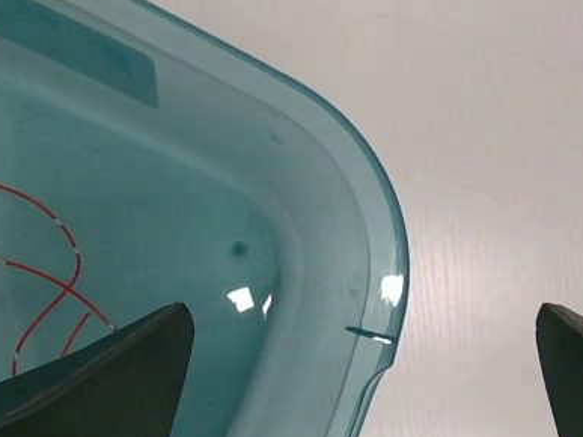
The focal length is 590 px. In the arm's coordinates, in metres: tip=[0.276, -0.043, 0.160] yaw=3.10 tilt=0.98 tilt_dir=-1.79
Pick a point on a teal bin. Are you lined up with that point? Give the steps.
Teal bin: pixel (95, 165)
Spot straight below the gripper: (291, 306)
Gap right in the picture ≈ -0.091 m
Gap up in the picture ≈ 0.066 m
Picture right, in the arm's axes = (cos(yaw), sin(yaw)) = (cos(3.10), sin(3.10)) = (-0.999, 0.042)
Picture up, in the arm's axes = (-sin(yaw), cos(yaw)) = (-0.042, -0.999)
Move = gap right * picture right + gap up * picture up = -0.091 * (-0.999, 0.042) + 0.066 * (-0.042, -0.999) = (0.088, -0.070) m
Target = tip + move = (0.276, -0.043) + (0.088, -0.070) = (0.364, -0.113) m
Distance to move = sqrt(0.088^2 + (-0.070)^2) = 0.112 m
Lined up (within 0.02 m)? 0.112 >= 0.02, so no
